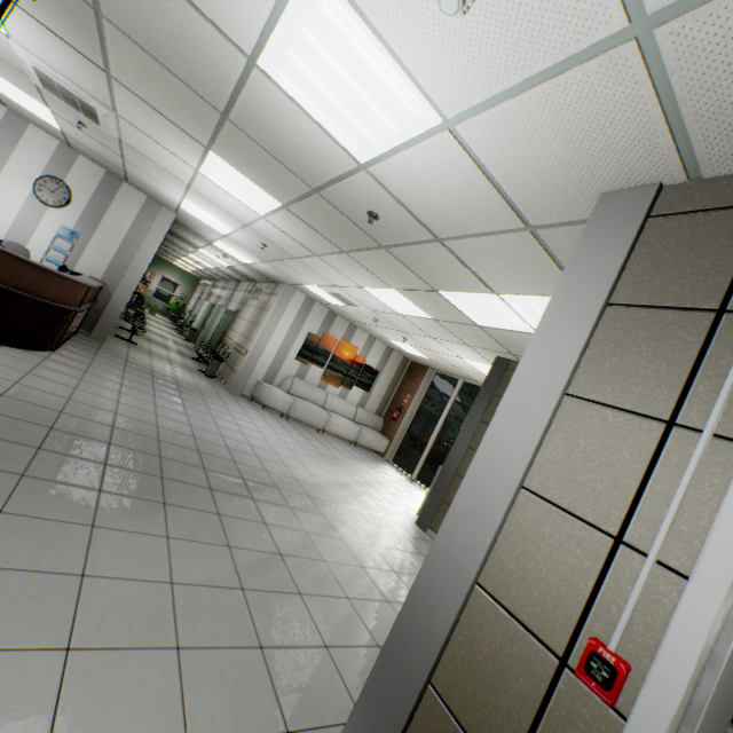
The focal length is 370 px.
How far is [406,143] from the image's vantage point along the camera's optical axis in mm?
2500

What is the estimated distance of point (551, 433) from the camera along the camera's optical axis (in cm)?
177

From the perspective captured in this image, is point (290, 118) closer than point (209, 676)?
No

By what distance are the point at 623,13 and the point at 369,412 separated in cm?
1111

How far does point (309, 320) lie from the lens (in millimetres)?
10469

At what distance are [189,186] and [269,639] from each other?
619cm

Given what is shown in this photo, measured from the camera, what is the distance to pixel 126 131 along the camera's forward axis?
4816 mm

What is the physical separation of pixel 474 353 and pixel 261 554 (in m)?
5.37

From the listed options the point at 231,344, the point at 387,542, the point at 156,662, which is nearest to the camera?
the point at 156,662

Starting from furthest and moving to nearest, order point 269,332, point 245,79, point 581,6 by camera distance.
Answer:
point 269,332 → point 245,79 → point 581,6

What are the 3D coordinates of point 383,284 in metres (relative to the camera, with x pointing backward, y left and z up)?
(-5.79, -0.26, 1.29)

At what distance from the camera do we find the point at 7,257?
183 inches

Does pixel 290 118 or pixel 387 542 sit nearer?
pixel 290 118

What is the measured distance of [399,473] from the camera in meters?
10.4

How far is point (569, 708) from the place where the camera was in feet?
4.30

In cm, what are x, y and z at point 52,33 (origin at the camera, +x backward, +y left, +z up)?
(-336, 288, 305)

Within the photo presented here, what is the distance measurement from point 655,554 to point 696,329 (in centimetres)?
91

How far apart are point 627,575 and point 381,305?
6.13 m

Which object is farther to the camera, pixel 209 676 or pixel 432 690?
pixel 209 676

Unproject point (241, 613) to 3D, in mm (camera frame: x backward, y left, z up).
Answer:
(-2420, 828, -1630)

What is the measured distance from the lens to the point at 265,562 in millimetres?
3096

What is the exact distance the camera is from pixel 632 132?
1.68m

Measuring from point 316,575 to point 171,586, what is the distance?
1331 millimetres
